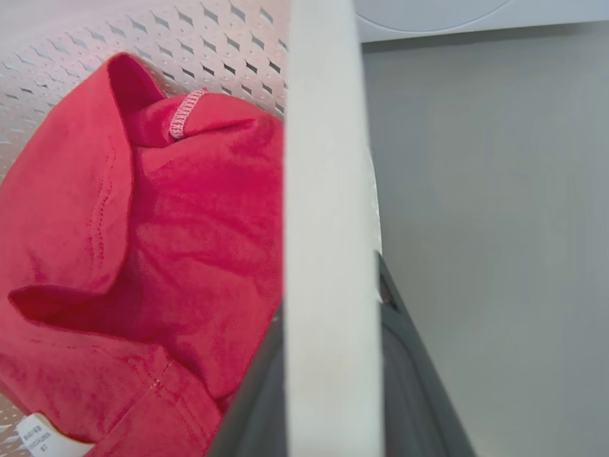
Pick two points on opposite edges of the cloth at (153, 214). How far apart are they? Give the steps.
True size ≈ 15.8 cm
Edge pixels: (52, 422), (213, 94)
Apparent size = √((213 − 52)² + (422 − 94)²) = 365 px
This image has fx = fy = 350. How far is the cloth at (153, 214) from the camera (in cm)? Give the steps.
Depth = focal length × true size ÷ apparent size = 350 × 15.8 ÷ 365 = 15.2 cm
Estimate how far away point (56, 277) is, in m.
0.15
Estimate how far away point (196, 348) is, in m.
0.15
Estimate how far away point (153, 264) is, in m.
0.15
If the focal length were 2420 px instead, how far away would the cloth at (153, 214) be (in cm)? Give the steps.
Depth = focal length × true size ÷ apparent size = 2420 × 15.8 ÷ 365 = 104.8 cm
